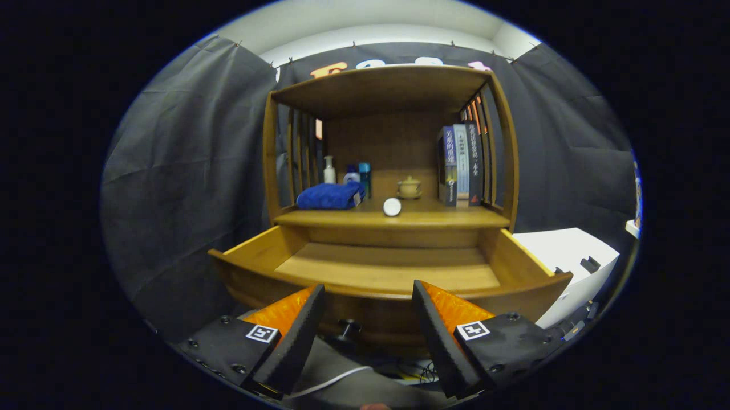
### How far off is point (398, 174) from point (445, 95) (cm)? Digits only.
30.5

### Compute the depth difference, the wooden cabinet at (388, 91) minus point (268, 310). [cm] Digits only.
26.1

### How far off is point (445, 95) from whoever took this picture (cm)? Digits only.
34.7

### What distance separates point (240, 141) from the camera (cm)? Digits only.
66.3

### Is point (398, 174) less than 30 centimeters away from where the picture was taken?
No.

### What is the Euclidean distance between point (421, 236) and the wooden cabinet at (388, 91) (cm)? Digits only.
41.0

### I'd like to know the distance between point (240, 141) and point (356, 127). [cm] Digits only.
58.4

